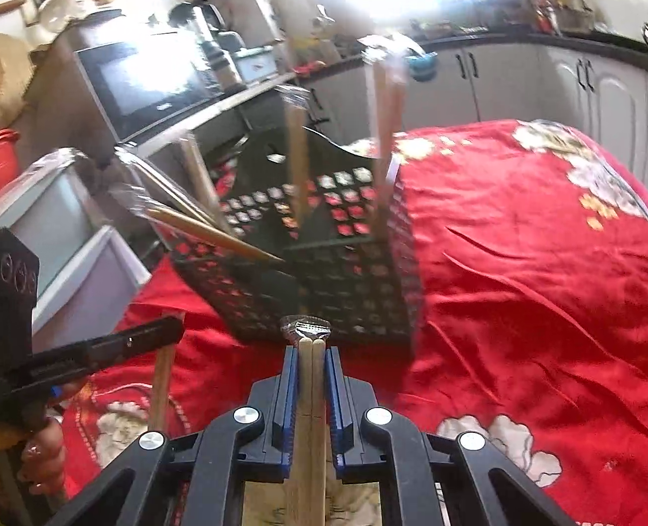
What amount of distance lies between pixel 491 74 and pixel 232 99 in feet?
3.911

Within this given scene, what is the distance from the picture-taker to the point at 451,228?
28.7 cm

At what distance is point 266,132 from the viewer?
204 millimetres

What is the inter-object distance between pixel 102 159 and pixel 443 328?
0.683 meters

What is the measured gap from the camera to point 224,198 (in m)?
0.256

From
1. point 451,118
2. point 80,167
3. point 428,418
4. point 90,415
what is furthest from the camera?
point 451,118

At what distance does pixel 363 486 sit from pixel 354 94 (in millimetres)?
1553

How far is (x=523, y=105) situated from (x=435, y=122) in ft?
1.637

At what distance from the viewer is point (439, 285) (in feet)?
0.790

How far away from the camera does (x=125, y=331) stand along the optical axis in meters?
0.161

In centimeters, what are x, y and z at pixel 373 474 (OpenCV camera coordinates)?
(1.3, 5.4, 6.4)

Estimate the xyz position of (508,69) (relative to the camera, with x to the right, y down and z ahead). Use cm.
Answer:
(89.3, -94.2, 105.1)

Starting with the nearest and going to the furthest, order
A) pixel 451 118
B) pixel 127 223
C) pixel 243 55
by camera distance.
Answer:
pixel 127 223
pixel 243 55
pixel 451 118

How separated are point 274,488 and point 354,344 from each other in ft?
0.402

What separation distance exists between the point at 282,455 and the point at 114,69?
0.754 meters

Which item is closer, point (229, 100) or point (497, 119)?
point (229, 100)

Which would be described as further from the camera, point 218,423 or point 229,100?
point 229,100

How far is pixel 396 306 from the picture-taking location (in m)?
0.182

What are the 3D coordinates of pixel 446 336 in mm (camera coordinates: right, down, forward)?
(88, 51, 202)

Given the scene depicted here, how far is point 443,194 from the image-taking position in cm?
33.8

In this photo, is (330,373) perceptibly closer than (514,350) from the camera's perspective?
Yes

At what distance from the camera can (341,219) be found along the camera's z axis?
232 millimetres

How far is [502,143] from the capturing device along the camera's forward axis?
0.389m
